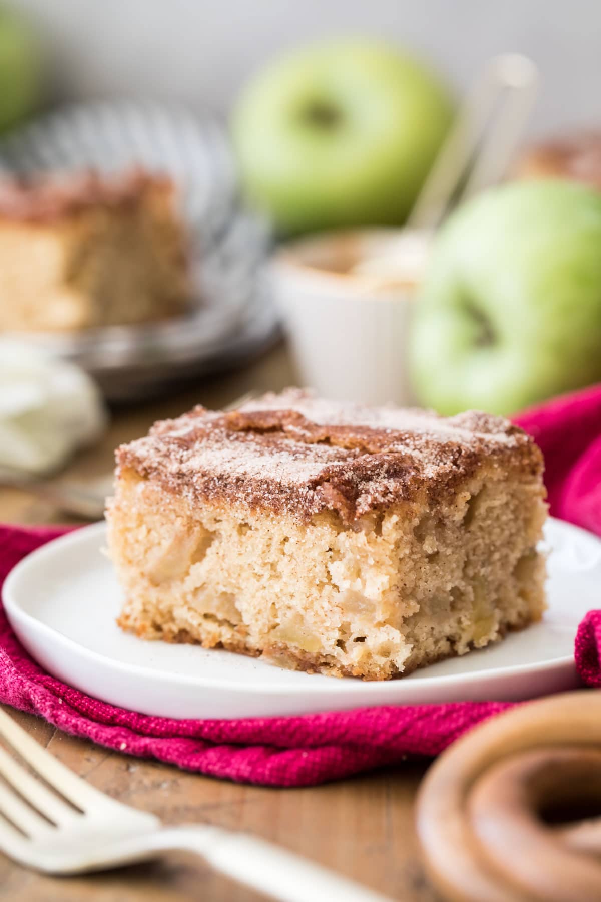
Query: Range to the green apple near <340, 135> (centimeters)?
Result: About 65.7 centimetres from the camera.
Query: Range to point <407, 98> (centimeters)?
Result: About 65.1 centimetres from the camera.
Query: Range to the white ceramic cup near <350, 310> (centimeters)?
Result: About 50.1 centimetres from the camera.
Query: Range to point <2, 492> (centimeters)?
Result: About 45.6 centimetres from the camera.
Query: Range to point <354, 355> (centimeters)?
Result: About 51.0 centimetres from the camera.
